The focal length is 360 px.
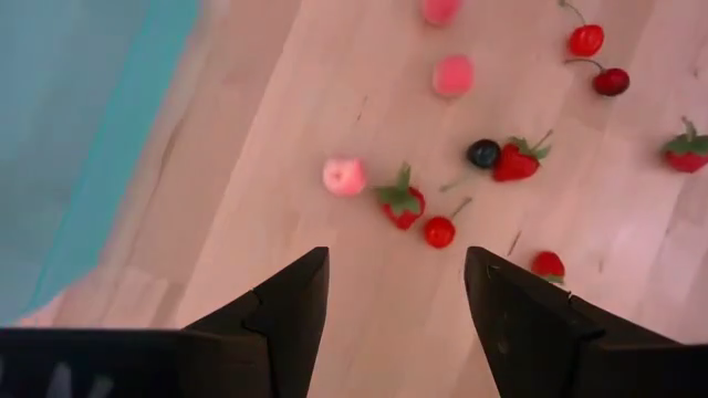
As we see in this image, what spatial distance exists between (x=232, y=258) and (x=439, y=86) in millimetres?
212

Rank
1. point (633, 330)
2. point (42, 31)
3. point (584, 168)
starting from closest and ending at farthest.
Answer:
1. point (633, 330)
2. point (42, 31)
3. point (584, 168)

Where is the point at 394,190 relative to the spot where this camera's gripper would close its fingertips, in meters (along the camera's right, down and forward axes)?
(0.019, -0.029, 0.172)

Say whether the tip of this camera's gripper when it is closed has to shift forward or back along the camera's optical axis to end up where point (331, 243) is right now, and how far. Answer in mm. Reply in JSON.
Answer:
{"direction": "forward", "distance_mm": 177}

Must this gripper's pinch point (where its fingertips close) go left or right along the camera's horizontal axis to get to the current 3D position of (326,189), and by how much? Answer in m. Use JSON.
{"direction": "left", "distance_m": 0.034}

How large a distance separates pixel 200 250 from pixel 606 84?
1.183 ft

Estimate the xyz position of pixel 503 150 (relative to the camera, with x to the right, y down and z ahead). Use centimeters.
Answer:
(11.9, -4.2, 28.9)

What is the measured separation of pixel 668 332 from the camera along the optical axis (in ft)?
1.117

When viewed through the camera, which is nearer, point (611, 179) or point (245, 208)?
point (245, 208)

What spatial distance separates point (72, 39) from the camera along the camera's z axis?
25.1cm

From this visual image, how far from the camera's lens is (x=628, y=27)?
1.057 ft

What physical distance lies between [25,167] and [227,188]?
137mm

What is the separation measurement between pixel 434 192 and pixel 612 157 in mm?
174

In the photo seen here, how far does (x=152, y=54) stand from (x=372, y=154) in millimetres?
179

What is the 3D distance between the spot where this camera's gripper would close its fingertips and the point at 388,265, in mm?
188

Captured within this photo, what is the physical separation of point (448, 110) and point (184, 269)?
0.245m

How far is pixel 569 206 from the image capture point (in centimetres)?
31.9

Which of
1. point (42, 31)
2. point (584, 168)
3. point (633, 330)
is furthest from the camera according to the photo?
point (584, 168)

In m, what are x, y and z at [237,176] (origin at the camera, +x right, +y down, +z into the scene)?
(-0.092, -0.021, 0.273)

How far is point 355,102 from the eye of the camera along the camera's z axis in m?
0.286

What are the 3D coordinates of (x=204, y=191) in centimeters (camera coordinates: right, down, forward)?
(-11.6, -0.9, 27.0)

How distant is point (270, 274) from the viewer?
0.918ft

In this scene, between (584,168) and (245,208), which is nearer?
(245,208)

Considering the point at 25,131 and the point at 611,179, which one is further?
the point at 611,179

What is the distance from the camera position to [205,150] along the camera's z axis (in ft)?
0.882

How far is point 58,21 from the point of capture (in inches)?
9.81

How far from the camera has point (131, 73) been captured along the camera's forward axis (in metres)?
0.258
